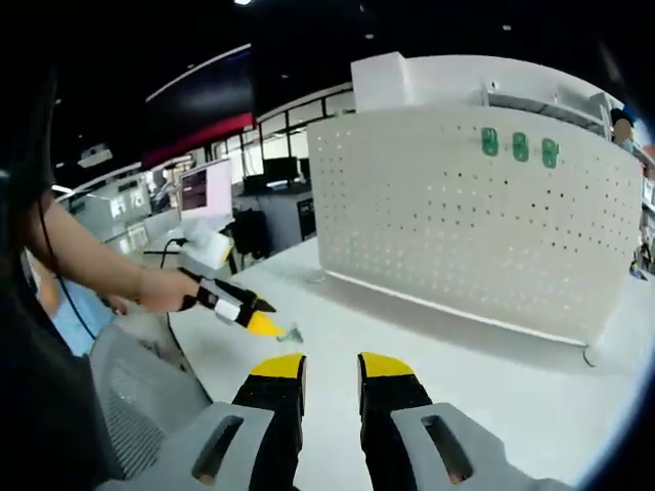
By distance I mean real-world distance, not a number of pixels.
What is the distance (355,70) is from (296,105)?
2.011 m

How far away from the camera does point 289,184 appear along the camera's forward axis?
9.821 feet

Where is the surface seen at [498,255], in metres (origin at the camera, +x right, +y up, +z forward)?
(0.272, -0.003, 0.276)

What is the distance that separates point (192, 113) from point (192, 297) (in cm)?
69.0

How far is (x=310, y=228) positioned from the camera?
2472 mm

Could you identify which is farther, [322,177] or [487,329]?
[322,177]

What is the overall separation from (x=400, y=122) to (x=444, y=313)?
14.14 inches

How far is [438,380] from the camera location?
0.241 m

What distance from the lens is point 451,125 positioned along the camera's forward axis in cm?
25.2

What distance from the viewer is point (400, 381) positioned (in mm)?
76

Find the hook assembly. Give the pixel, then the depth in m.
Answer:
(289,333), 0.367 m

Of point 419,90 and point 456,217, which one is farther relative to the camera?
point 419,90

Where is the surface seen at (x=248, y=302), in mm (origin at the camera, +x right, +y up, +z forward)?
(-129, -76, 313)

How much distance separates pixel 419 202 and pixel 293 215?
2.081 m

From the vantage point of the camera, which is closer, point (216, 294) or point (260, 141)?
point (216, 294)

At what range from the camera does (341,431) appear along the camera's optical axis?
0.637 ft

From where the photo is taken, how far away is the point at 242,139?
4.997 m

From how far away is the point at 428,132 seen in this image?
0.282 meters
